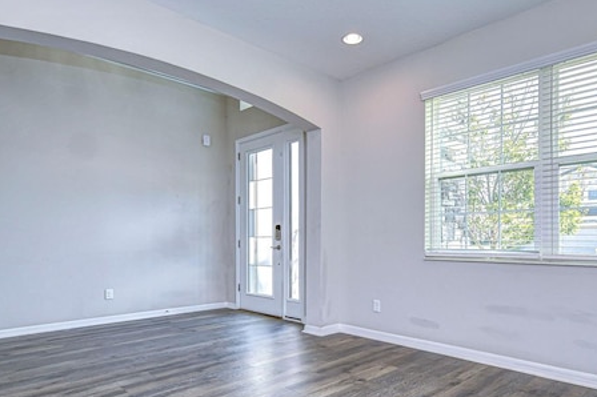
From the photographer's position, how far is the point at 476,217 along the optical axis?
3604 mm

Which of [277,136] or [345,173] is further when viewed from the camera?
[277,136]

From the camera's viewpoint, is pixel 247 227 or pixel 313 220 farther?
pixel 247 227

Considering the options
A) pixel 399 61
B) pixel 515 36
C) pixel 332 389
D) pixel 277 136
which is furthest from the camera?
pixel 277 136

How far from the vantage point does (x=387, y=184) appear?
430 cm

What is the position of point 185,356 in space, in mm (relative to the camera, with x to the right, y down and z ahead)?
(-1012, 1432, 3776)

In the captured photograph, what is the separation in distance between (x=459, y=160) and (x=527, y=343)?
1.63m

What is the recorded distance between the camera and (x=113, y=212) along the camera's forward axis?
541 centimetres

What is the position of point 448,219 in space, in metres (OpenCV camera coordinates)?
(1.39, 0.19, 3.81)

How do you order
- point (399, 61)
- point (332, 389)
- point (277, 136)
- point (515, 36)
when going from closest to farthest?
point (332, 389) < point (515, 36) < point (399, 61) < point (277, 136)

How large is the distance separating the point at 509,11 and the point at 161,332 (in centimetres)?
460

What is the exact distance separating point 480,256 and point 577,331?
89cm

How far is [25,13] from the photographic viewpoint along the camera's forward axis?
2.77 meters

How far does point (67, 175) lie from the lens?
5.09m

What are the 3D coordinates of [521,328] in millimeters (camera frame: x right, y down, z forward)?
(1774, 1033, 3207)

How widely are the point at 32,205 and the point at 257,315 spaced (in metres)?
2.97

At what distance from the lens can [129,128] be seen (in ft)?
18.4

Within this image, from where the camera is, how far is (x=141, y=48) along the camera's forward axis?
129 inches

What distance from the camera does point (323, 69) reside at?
459cm

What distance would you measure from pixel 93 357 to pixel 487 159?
153 inches

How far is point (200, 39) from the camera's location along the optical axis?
365 centimetres

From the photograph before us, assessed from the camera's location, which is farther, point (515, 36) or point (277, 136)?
point (277, 136)

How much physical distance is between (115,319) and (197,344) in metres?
1.68
